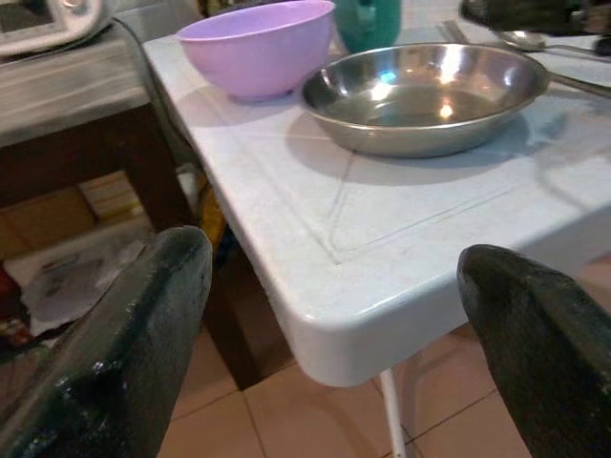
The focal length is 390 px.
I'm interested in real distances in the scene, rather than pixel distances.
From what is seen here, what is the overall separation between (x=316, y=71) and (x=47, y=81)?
0.462 meters

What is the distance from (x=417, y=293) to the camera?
0.162m

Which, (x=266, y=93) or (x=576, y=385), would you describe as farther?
(x=266, y=93)

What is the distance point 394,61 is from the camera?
1.041ft

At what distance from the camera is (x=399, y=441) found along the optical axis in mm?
702

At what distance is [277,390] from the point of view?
2.921ft

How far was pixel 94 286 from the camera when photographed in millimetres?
861

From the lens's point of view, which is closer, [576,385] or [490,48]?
[576,385]

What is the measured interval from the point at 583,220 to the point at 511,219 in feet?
0.117

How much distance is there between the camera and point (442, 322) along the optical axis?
0.178 m

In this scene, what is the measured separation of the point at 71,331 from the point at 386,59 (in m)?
0.317

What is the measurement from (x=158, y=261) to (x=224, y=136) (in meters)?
0.253

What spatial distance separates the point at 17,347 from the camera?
3.494ft

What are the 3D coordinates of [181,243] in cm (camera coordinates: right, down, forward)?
(-2.8, 0.3, 8.7)

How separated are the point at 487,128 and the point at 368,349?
0.141 m

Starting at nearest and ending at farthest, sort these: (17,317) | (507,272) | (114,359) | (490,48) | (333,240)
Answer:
(114,359) → (507,272) → (333,240) → (490,48) → (17,317)

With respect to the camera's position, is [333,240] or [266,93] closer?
[333,240]

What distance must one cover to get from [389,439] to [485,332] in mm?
820

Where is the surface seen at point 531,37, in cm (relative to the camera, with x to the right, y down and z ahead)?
(20.5, -17.6, 35.5)

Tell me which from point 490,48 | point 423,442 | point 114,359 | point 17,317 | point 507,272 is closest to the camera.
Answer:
point 114,359

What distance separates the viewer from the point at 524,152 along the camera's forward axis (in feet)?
0.745

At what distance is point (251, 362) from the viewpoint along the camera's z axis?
866 millimetres

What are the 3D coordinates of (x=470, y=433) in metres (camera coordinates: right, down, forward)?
(0.326, 0.410, 0.776)
